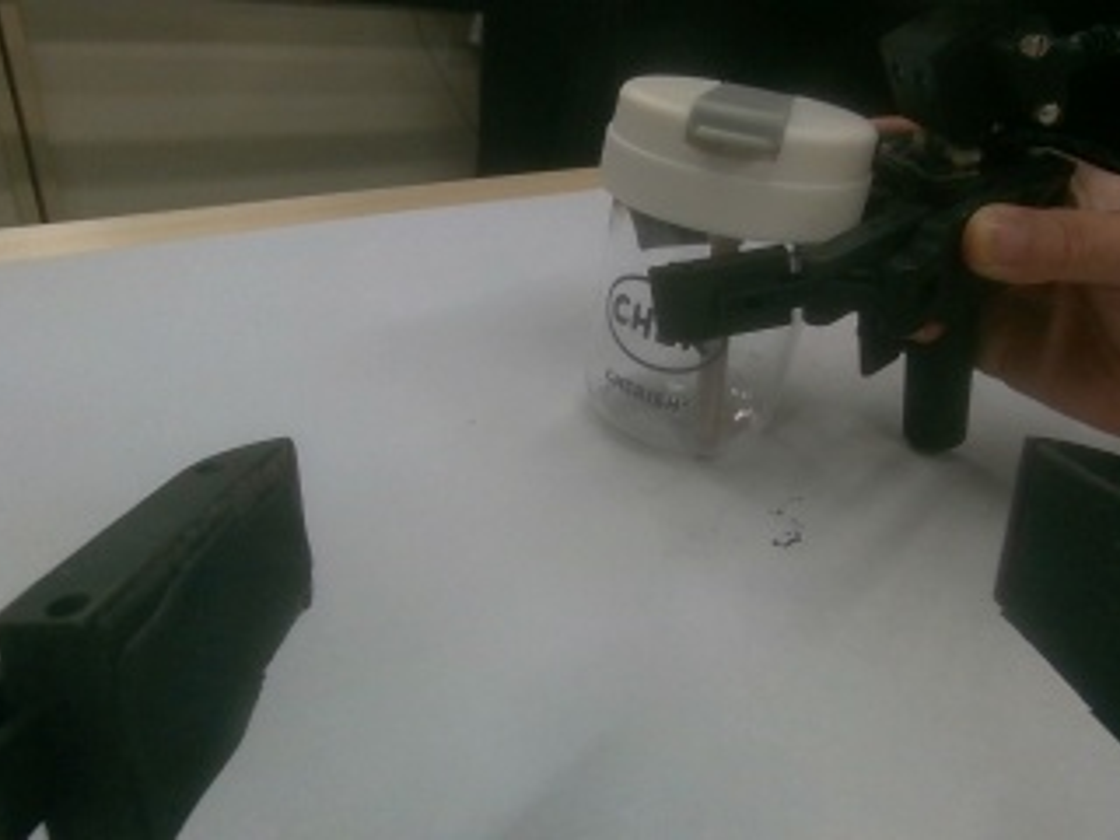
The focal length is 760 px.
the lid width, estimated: 2 in
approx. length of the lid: 3 in
